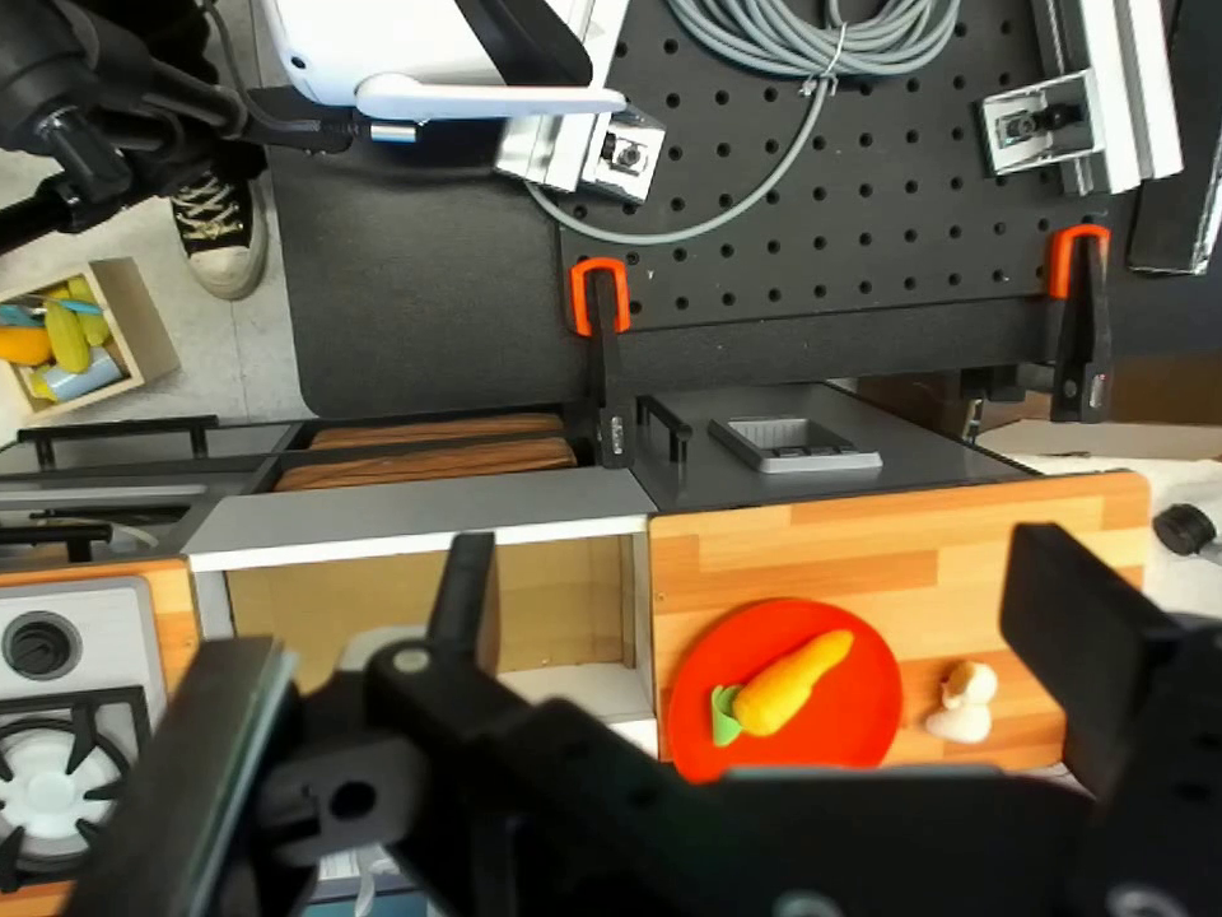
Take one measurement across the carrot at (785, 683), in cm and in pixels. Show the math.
True size ≈ 11.1 cm
Opposite edges: (740, 729), (840, 629)
Apparent size = sqrt((840 - 740)^2 + (729 - 629)^2) = 141 px
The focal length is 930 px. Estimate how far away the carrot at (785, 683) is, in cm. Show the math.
Distance from the camera = focal length * true size / apparent size = 930 * 11.1 / 141 = 73.2 cm
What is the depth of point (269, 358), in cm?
119.7
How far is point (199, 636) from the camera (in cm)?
71.0
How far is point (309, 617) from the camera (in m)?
0.760
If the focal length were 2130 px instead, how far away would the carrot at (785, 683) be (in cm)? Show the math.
Distance from the camera = focal length * true size / apparent size = 2130 * 11.1 / 141 = 167.7 cm
